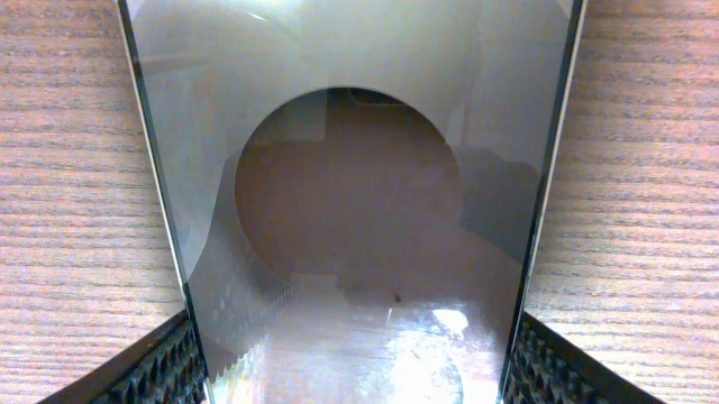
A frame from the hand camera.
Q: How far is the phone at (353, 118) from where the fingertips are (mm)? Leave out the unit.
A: 56
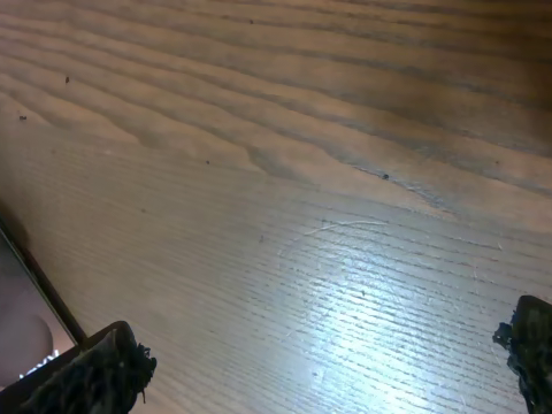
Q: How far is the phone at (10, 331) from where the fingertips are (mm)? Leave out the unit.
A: 319
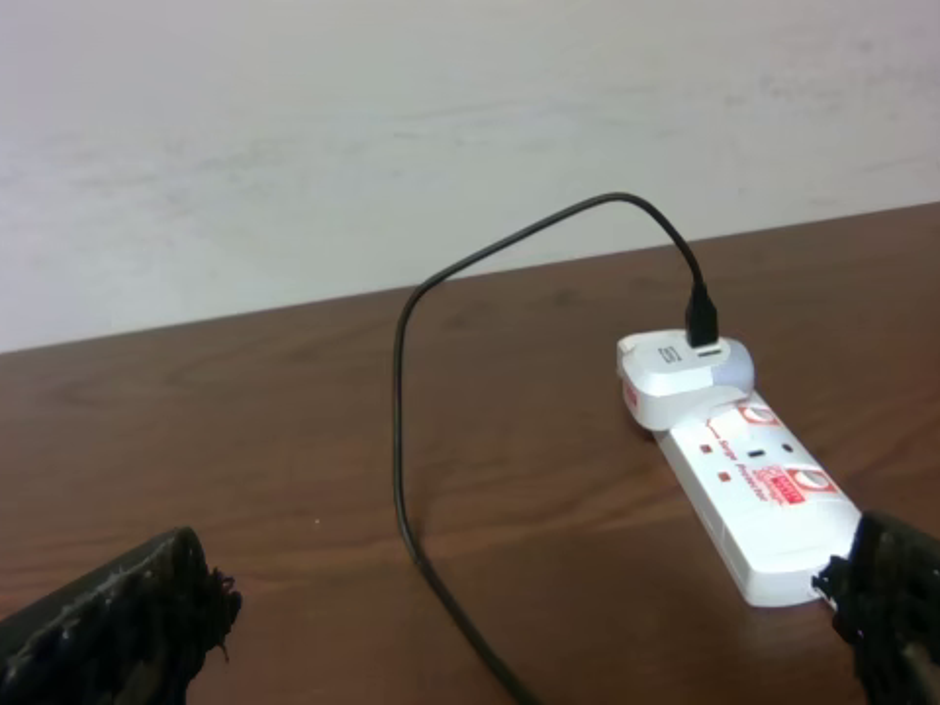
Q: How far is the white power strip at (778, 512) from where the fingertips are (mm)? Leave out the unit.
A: 232
